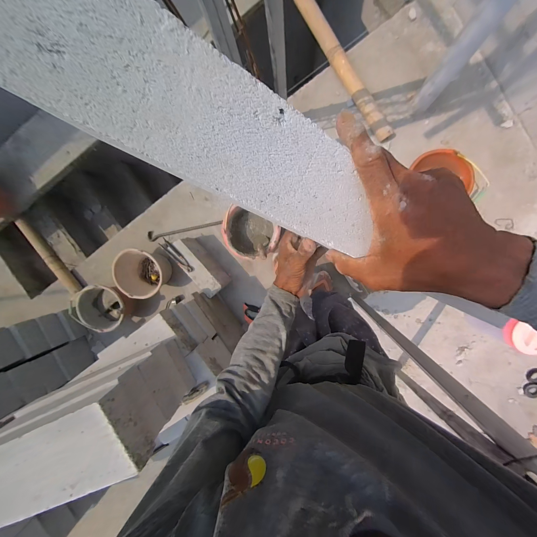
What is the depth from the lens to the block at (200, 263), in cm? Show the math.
Opposite edges: (177, 240), (220, 291)
True span across the line of sight ≈ 37.7 cm
Apparent span = √((220 − 177)² + (291 − 240)²) = 67 px
Focal length ≈ 230 px
Depth = focal length × true span / apparent span = 230 × 37.7 / 67 = 129.4 cm
